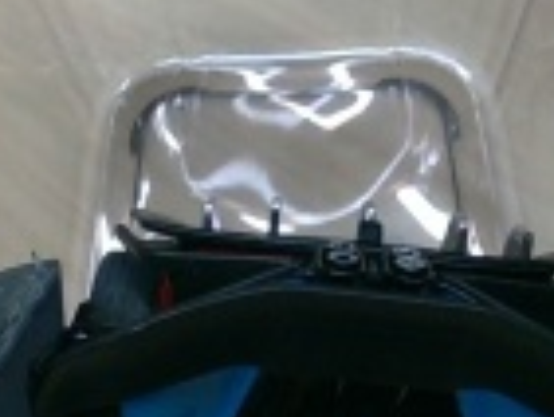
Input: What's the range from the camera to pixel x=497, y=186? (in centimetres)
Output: 26.3 centimeters
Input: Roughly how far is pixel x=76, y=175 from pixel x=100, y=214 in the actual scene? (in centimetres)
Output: 1.7 centimeters
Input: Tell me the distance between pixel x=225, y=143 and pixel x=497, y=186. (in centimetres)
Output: 8.6 centimeters
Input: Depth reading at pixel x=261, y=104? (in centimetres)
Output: 28.4 centimeters
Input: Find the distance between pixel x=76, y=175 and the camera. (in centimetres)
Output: 27.4 centimeters
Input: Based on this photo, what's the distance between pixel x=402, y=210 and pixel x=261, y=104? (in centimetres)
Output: 6.1 centimeters
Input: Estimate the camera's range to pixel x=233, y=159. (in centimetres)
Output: 27.4 centimeters
